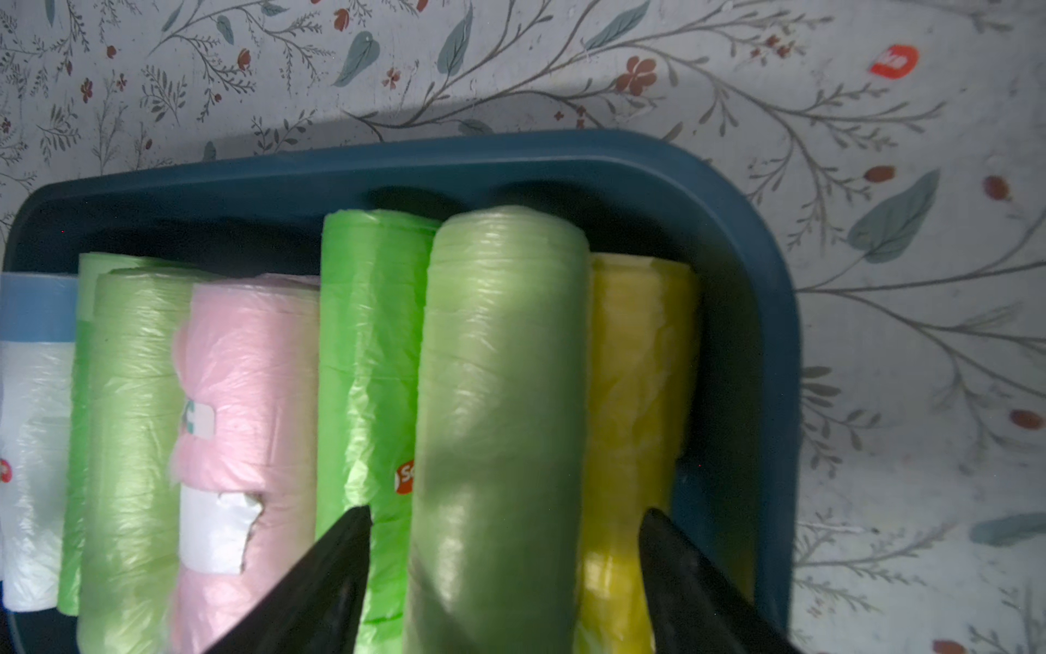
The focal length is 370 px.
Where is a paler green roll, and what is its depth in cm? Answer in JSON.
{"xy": [499, 455], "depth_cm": 8.6}
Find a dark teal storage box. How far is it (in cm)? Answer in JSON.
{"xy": [234, 216], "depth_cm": 17.5}
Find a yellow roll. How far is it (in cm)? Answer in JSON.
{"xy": [644, 291], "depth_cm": 11.1}
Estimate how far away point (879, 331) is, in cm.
13.1
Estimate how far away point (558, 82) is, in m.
0.166
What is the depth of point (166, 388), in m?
0.135
